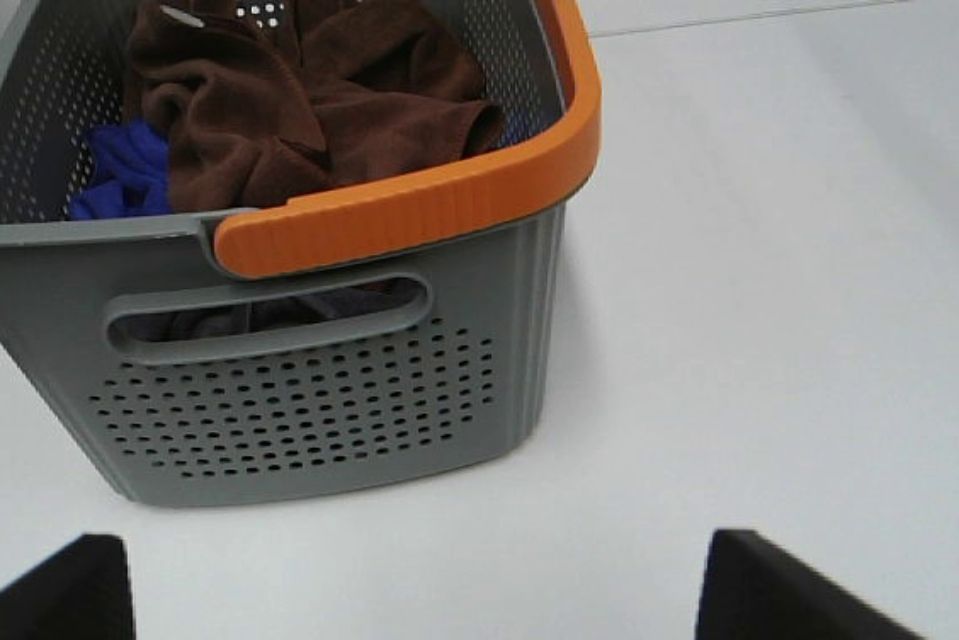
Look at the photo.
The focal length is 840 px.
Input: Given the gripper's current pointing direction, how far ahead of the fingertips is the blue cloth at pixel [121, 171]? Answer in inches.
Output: Looks like 15 inches.
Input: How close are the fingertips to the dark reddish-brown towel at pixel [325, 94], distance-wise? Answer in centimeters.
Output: 44 centimeters from the fingertips.
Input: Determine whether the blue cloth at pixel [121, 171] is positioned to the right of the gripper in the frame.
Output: no
